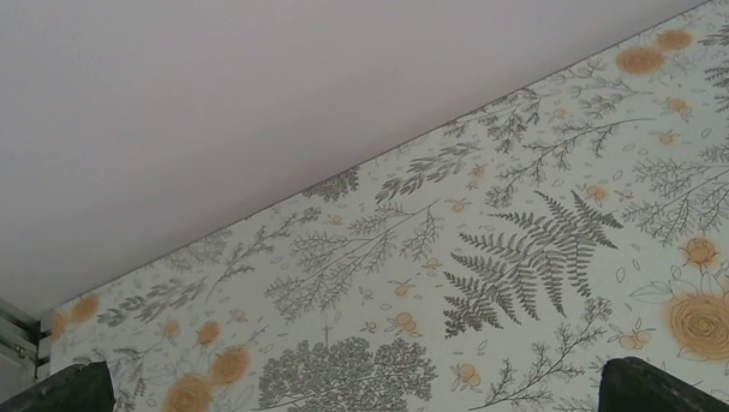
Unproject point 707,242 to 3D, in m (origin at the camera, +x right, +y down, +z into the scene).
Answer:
(0.239, 0.025, 0.369)

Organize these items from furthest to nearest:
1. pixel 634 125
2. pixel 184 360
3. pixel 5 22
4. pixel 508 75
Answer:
pixel 508 75, pixel 634 125, pixel 184 360, pixel 5 22

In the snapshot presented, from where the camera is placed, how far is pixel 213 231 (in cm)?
51.0

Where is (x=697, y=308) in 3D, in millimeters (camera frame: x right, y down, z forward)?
(215, 66, 344)

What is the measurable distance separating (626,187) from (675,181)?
35 millimetres

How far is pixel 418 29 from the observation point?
44.6 cm

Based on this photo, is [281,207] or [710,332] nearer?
[710,332]

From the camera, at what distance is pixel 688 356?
1.075ft

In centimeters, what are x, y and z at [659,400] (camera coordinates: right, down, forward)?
(4.3, 2.8, 7.8)

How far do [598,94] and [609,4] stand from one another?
9.3 centimetres

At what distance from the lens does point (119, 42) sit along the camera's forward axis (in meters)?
0.368

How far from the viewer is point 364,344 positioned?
385 mm

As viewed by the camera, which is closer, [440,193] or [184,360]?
[184,360]

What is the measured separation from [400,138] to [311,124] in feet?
0.312

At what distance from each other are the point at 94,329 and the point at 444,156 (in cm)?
35.4

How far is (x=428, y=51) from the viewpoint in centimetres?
46.3

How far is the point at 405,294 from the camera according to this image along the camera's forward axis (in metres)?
0.402

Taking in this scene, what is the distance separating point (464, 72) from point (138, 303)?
1.208 ft

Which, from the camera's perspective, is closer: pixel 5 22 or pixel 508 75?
pixel 5 22

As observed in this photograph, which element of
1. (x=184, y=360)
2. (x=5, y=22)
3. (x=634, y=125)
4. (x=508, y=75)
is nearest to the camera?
(x=5, y=22)

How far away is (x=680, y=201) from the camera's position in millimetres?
394

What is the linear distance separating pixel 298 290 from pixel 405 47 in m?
0.227

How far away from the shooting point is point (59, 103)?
0.381 metres
